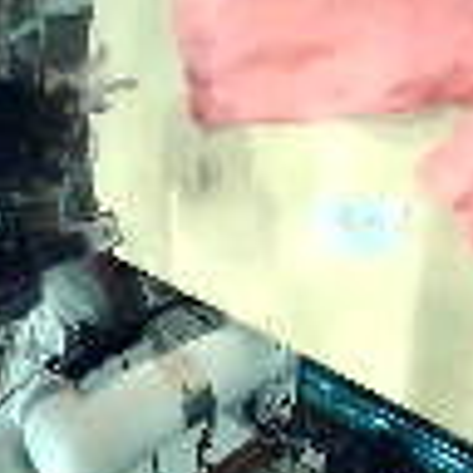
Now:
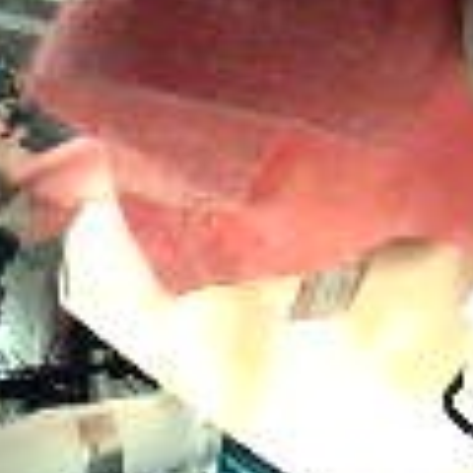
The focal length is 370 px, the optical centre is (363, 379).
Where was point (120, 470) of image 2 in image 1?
[212, 401]
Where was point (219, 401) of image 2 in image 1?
[289, 329]
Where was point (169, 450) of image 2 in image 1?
[250, 375]
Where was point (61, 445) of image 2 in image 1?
[153, 395]
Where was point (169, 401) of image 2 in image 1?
[240, 330]
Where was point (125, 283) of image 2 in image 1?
[169, 221]
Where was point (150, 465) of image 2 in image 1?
[235, 390]
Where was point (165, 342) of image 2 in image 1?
[225, 274]
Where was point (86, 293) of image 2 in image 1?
[128, 236]
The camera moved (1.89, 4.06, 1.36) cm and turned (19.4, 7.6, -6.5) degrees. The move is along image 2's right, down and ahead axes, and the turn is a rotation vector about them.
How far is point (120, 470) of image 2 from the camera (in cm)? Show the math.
Same point in image 1: (212, 401)
Lens distortion: too large to triangulate
Depth ≈ 34.6 cm
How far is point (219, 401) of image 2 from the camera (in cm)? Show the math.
Same point in image 1: (289, 329)
Lens distortion: too large to triangulate
Depth ≈ 37.0 cm
